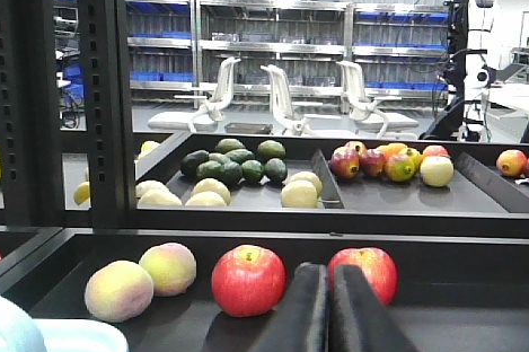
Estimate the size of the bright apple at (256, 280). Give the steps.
Actual size: about 9.7 cm
Edges: (211, 280), (285, 280)
Size in the image = 285 - 211 = 74 px
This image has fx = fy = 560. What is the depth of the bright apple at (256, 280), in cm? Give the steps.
Depth = focal length * actual size / size in the image = 560 * 9.7 / 74 = 73.4 cm
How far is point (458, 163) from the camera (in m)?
1.604
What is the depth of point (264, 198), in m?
1.254
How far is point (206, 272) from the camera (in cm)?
84.7
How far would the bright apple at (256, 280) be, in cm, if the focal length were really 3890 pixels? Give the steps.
Depth = focal length * actual size / size in the image = 3890 * 9.7 / 74 = 509.9 cm
